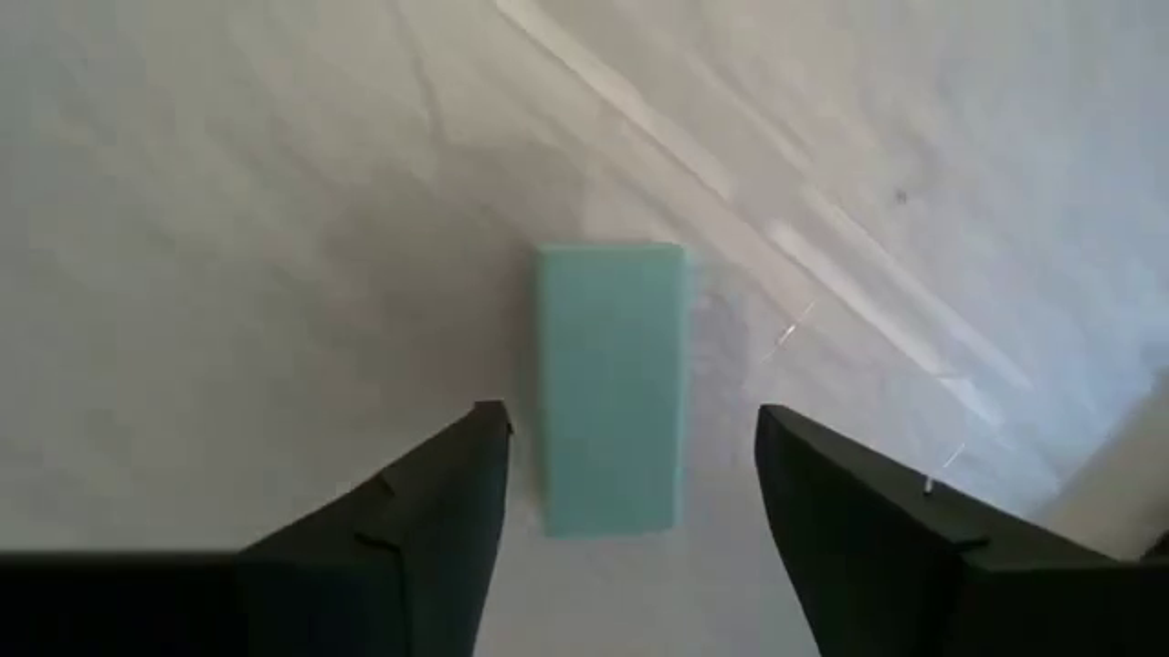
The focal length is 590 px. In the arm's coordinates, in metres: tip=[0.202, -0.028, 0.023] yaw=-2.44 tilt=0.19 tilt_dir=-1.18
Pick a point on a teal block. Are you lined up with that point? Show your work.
Teal block: pixel (614, 291)
Where the gripper would land: (630, 395)
Gap right in the picture ≈ -0.004 m
Gap up in the picture ≈ 0.023 m
Picture right, in the arm's axes = (cos(yaw), sin(yaw)) = (cos(-2.44), sin(-2.44)) = (-0.764, -0.645)
Picture up, in the arm's axes = (-sin(yaw), cos(yaw)) = (0.645, -0.764)
Move = gap right × picture right + gap up × picture up = -0.004 × (-0.764, -0.645) + 0.023 × (0.645, -0.764) = (0.018, -0.015) m
New position = tip + move = (0.202, -0.028) + (0.018, -0.015) = (0.220, -0.043) m
Distance to move = √(0.018² + (-0.015)²) = 0.023 m
Lined up (within 0.02 m)? 0.023 ≥ 0.02, so no
